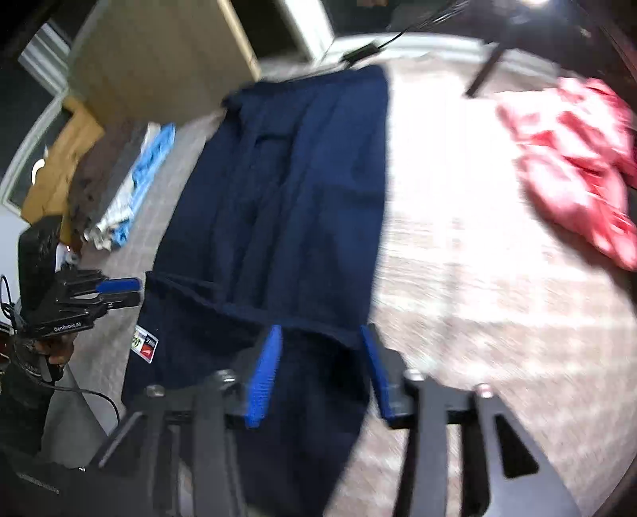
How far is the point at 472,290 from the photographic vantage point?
0.154 m

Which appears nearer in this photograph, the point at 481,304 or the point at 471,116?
the point at 481,304

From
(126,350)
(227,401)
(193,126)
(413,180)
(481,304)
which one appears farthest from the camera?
(193,126)

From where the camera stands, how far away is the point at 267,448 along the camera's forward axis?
156 mm

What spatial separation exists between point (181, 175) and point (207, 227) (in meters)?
0.206

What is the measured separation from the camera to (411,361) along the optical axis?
154mm

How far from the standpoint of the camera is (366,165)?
0.743 ft

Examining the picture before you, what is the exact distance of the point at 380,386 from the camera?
0.249ft

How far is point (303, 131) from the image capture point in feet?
0.846

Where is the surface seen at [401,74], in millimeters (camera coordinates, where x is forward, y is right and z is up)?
(274, 125, 289)

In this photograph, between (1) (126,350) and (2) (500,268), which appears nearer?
(2) (500,268)

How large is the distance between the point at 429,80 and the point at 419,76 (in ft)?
0.065

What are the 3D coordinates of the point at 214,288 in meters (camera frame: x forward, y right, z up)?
(0.218, -0.098, -0.022)

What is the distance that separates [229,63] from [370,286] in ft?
1.510

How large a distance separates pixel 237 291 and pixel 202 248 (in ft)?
0.250

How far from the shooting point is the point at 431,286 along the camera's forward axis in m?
0.167

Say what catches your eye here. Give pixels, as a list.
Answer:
- dark stand leg [483,76]
- crumpled pink-red garment [577,179]

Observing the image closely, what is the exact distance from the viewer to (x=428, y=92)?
0.807ft
